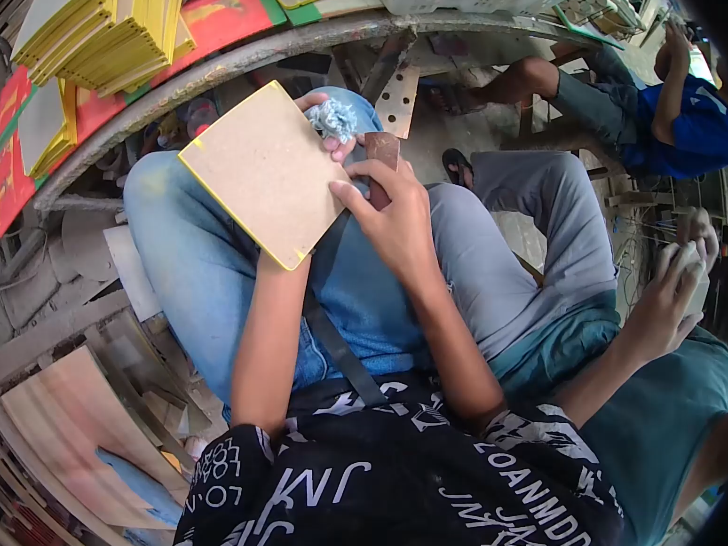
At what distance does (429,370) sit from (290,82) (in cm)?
63.9

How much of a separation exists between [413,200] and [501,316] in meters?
0.325

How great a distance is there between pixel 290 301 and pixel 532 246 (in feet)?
3.939

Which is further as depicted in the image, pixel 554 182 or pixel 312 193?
pixel 554 182

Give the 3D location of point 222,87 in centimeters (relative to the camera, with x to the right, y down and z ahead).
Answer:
(-30.1, -41.6, 48.9)

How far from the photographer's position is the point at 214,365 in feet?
0.965

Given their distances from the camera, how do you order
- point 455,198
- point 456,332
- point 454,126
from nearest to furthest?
1. point 456,332
2. point 455,198
3. point 454,126

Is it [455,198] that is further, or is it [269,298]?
[455,198]

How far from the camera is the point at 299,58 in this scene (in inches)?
21.10

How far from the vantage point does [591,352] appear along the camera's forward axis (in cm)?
39.0

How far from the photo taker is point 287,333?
0.288 meters

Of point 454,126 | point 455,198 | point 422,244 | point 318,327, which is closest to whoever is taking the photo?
point 422,244

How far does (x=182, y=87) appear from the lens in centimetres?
26.2

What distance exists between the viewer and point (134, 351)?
504 mm

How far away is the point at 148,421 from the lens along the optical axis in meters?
0.415

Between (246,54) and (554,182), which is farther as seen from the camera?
(554,182)

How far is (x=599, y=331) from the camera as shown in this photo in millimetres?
412

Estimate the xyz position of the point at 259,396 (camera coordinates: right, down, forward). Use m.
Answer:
(-0.108, 0.131, 0.272)

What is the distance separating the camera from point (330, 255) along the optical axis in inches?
13.55

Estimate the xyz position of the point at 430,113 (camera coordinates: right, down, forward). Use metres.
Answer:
(0.248, -0.563, 0.898)

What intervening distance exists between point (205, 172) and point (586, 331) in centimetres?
61.6

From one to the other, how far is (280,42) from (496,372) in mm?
615

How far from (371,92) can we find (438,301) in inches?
19.52
